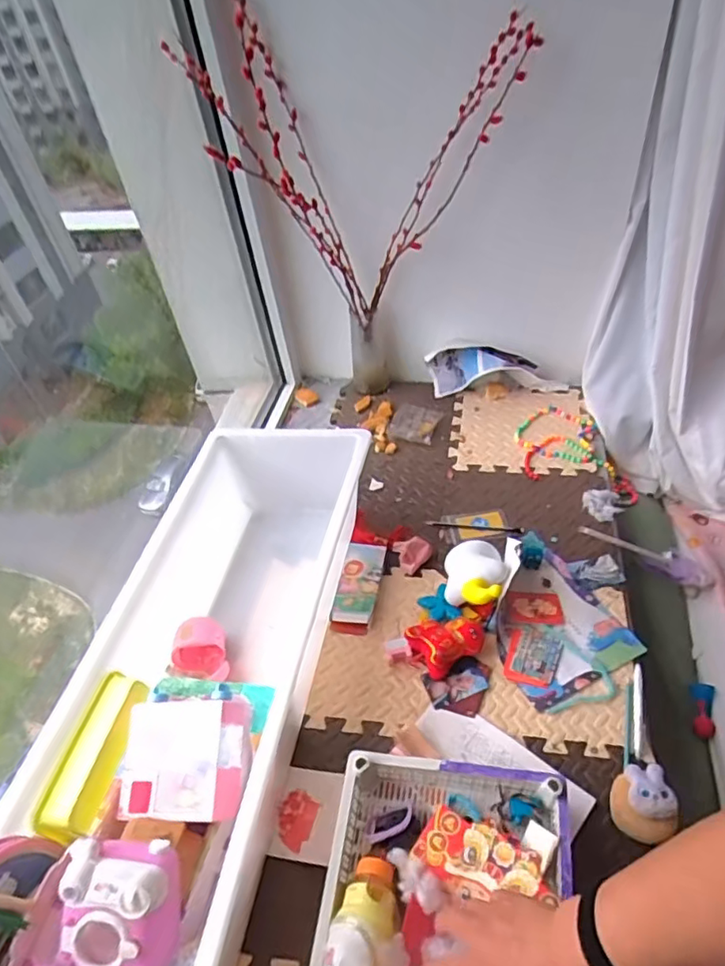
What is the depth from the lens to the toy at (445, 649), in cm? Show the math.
Edges: (404, 636), (485, 636)
Actual size parallel to the image plane ≈ 12.6 cm
Size in pixels = 485 − 404 = 81 px
Focal length ≈ 570 px
Distance from the camera = focal length × actual size / size in pixels = 570 × 12.6 / 81 = 88.7 cm
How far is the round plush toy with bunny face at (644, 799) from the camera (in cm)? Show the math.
Edges: (649, 763), (649, 846)
Actual size parallel to the image plane ≈ 10.4 cm
Size in pixels = 846 − 763 = 83 px
Distance from the camera = focal length × actual size / size in pixels = 570 × 10.4 / 83 = 71.4 cm
